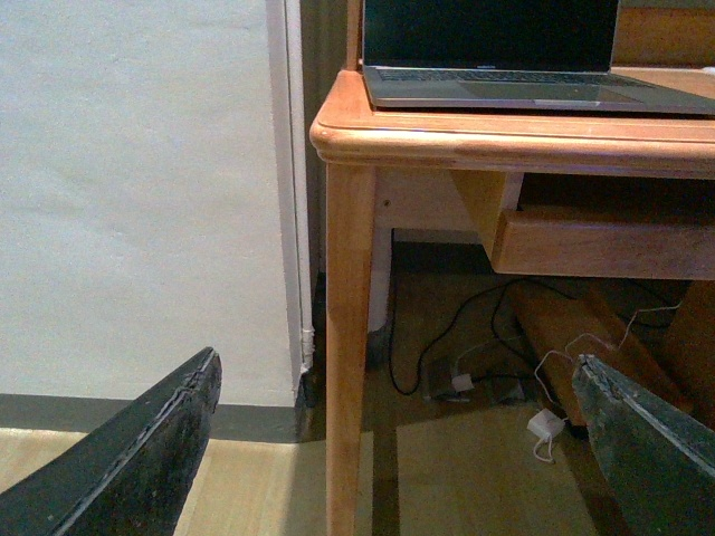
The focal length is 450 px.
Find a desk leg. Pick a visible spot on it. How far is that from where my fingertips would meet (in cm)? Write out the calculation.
Where the fingertips would meet: at (396, 368), depth ≈ 10.2 cm
Desk leg: at (351, 183), depth ≈ 33.4 cm
Ahead = object depth − fingertip depth = 33.4 − 10.2 = 23.2 cm
Right of the fingertips ≈ -1.3 cm
Down from the fingertips ≈ -8.9 cm
Total distance = √(ahead² + right² + down²) = √(23.2² + (-1.3)² + (-8.9)²) = 24.9 cm
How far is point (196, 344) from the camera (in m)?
0.82
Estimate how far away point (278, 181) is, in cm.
66.3
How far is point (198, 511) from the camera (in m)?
0.82
